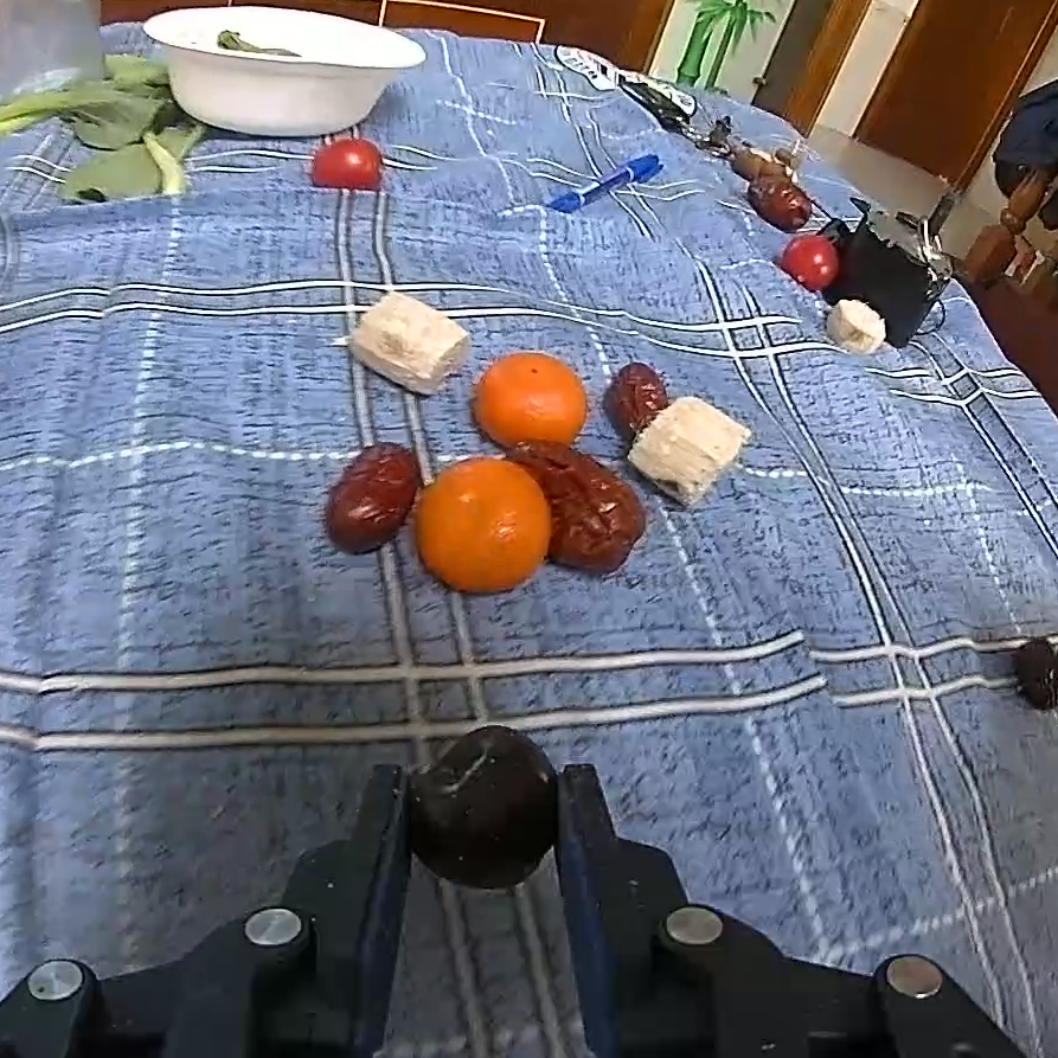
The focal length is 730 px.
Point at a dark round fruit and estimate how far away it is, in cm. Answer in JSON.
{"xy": [480, 846], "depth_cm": 10.7}
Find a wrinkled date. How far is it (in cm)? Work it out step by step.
Position in the image: (587, 506)
Endpoints: (561, 444), (611, 571)
Span in the image = sqrt((611 - 561)**2 + (571 - 444)**2) = 136 px
Actual span ~ 3.7 cm
Distance from the camera = focal length * actual span / span in the image = 730 * 3.7 / 136 = 19.9 cm
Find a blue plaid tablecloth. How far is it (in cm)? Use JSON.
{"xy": [107, 533], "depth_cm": 17.4}
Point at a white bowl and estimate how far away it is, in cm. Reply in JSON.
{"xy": [280, 77], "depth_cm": 26.8}
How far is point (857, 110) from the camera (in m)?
3.251
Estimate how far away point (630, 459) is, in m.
0.214
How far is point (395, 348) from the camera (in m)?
0.210
